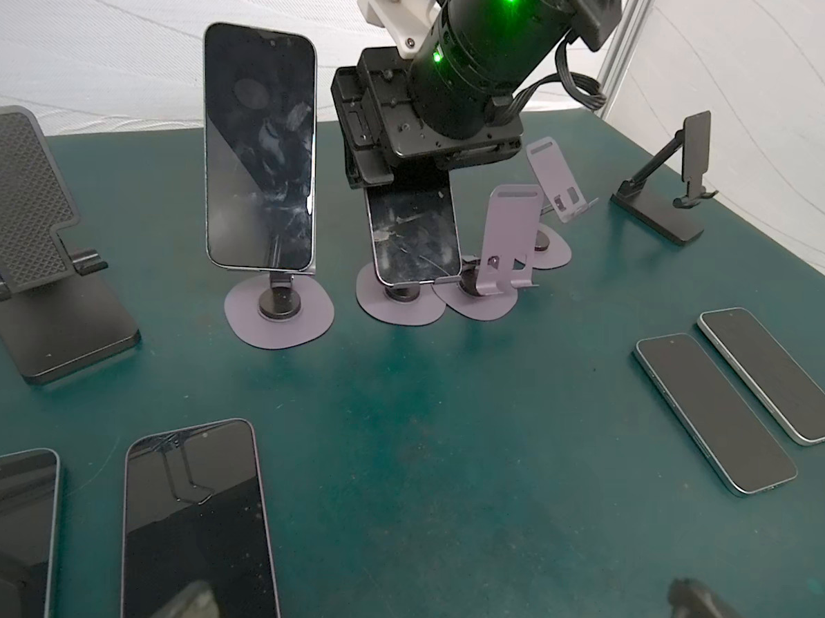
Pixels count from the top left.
The phone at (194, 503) is where the round-based purple stand at (424, 309) needs to go. Does it have to move closer to the camera or farther from the camera?
A. closer
B. farther
Answer:
A.
In the frame, is the phone to the right or to the left of the round-based purple stand at (424, 309)?
A. left
B. right
Answer:
A.
In the image, should the round-based purple stand at (424, 309) move up or down to reach the phone?
A. up
B. down
Answer:
B.
